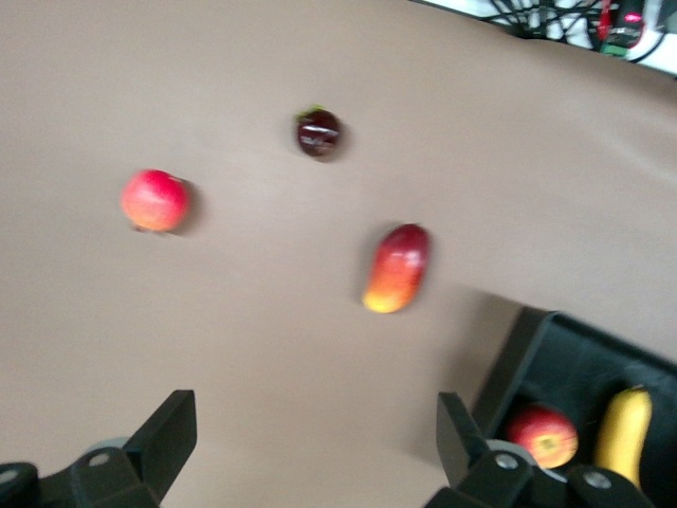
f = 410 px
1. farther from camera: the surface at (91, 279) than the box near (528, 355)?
Yes
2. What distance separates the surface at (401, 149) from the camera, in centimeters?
Approx. 55 cm
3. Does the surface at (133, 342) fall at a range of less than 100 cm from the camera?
Yes
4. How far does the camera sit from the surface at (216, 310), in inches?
Approx. 23 in
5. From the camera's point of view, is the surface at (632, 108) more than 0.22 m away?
Yes
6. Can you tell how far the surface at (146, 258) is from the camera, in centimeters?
Approx. 59 cm
